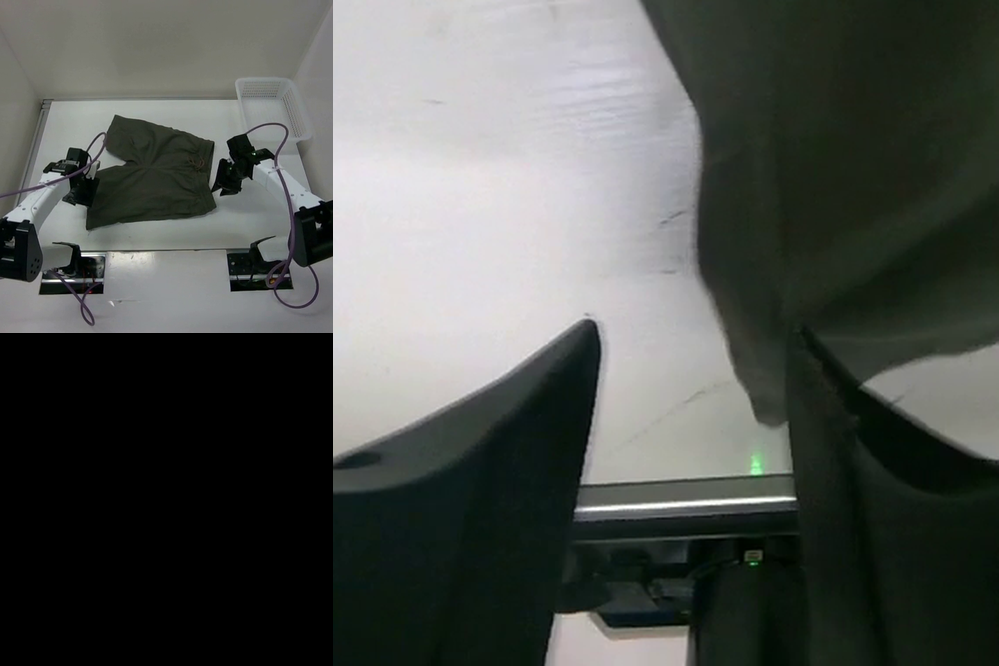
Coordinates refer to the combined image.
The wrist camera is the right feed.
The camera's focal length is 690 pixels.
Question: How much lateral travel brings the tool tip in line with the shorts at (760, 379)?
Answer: Right 2.1 centimetres.

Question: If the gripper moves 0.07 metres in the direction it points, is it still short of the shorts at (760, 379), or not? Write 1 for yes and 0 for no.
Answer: 0

